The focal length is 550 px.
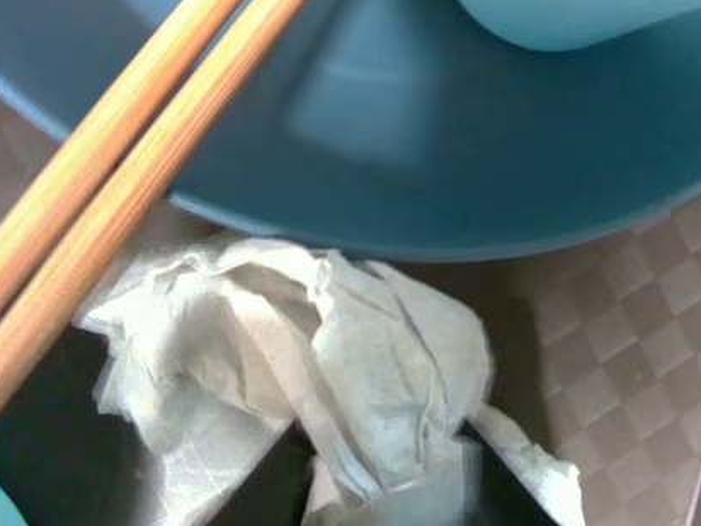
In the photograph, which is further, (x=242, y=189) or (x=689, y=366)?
(x=689, y=366)

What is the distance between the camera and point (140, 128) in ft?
0.269

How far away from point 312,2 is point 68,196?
8.1 cm

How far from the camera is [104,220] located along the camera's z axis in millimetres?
78

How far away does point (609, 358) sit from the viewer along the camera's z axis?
14.5cm

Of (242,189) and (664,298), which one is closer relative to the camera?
(242,189)

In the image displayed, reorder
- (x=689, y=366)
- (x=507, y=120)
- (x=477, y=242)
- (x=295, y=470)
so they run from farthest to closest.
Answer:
1. (x=689, y=366)
2. (x=507, y=120)
3. (x=477, y=242)
4. (x=295, y=470)

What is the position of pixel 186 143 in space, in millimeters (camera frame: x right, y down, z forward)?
(-24, -18, 83)

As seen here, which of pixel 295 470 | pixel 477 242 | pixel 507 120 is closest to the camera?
pixel 295 470

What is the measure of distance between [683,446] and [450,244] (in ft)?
0.348

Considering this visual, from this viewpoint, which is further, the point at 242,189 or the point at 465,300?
the point at 465,300

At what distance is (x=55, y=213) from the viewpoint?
0.075 m

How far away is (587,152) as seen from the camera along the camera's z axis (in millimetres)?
113

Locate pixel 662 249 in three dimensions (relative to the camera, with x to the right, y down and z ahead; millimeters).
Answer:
(85, -4, 145)

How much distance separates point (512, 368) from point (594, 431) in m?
0.029

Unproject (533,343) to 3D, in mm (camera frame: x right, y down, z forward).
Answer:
(48, 21, 143)

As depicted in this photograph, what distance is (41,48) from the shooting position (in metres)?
0.094

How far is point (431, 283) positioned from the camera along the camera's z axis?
139mm

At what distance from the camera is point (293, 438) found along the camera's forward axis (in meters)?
0.083

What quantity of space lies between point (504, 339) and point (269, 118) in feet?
0.263

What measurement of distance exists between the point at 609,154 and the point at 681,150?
0.013 m

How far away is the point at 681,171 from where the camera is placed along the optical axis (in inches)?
3.92
